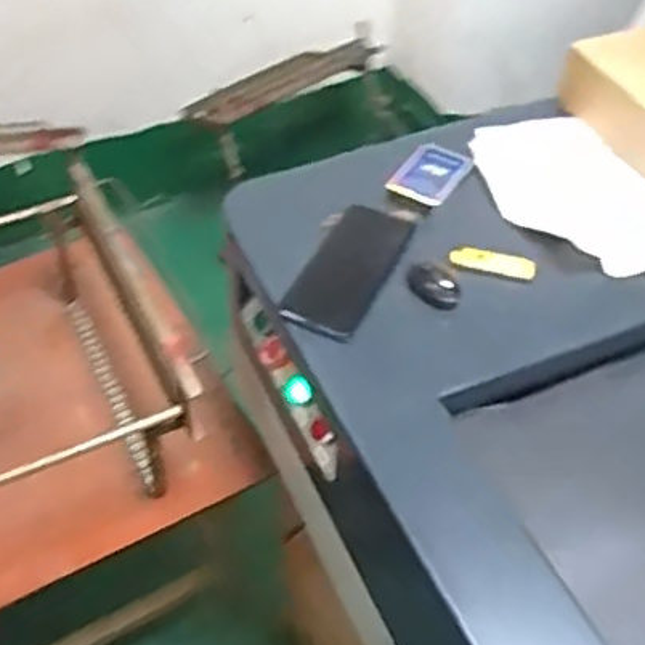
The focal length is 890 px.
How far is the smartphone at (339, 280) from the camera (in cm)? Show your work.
Opposite edges: (386, 212), (309, 329)
Physical span across the view ≈ 13.5 cm
Span in pixels = √((386 - 309)² + (329 - 212)²) = 140 px
Distance = focal length · physical span / span in pixels = 890 · 13.5 / 140 = 85.8 cm
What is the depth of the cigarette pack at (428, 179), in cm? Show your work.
Opposite edges: (385, 187), (472, 160)
Physical span across the view ≈ 9.7 cm
Span in pixels = √((472 - 385)² + (187 - 160)²) = 91 px
Distance = focal length · physical span / span in pixels = 890 · 9.7 / 91 = 94.9 cm
